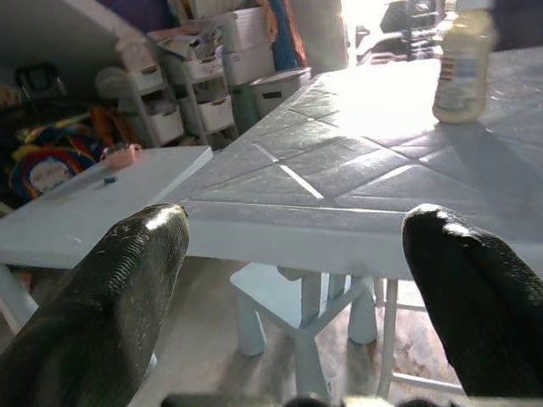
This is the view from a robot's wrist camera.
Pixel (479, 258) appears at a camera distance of 69 mm.
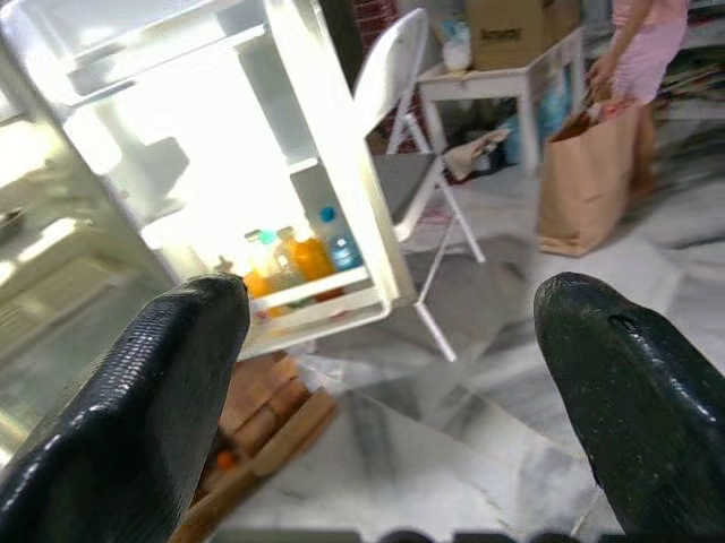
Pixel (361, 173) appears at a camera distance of 778 mm.
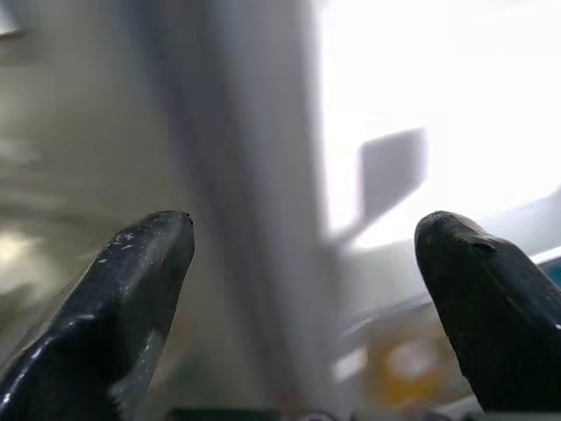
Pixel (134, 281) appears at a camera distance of 64 mm.
